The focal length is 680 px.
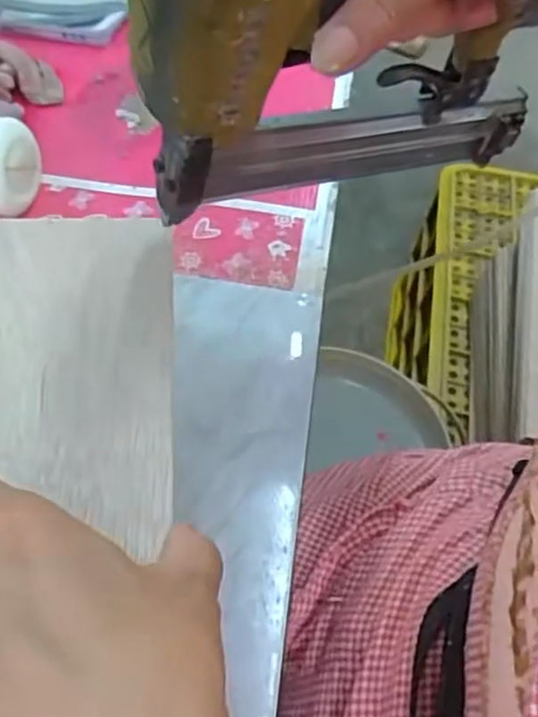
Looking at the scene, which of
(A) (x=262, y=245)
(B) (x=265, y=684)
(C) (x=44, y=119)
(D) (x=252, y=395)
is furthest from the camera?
(C) (x=44, y=119)

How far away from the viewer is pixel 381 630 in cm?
33.1

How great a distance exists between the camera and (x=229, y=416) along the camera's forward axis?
388 millimetres

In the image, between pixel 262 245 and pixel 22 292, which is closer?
pixel 22 292

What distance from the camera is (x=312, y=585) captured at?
0.387 m

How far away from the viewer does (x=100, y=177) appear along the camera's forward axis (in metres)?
0.507

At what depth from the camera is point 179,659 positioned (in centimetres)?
16.6

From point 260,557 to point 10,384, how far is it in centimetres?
15.2

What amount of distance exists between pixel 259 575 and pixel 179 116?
0.721ft

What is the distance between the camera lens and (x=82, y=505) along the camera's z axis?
25.8 cm

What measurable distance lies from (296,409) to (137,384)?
0.130 m

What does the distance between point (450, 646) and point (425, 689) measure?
0.068ft

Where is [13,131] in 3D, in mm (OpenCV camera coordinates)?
(-176, -156, 449)

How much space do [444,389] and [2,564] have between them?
757mm

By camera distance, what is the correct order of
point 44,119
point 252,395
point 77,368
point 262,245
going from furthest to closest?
point 44,119, point 262,245, point 252,395, point 77,368

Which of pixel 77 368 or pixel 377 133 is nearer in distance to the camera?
pixel 77 368

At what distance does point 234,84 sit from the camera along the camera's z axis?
9.63 inches

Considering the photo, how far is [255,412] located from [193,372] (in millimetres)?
46

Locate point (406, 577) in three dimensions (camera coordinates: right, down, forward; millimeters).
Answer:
(68, 109, 345)

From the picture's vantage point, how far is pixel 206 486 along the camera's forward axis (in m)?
0.363

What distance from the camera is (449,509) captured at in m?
0.368

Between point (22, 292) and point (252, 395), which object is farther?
point (252, 395)

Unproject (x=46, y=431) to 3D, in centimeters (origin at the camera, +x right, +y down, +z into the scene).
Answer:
(-9.1, 3.0, 27.1)
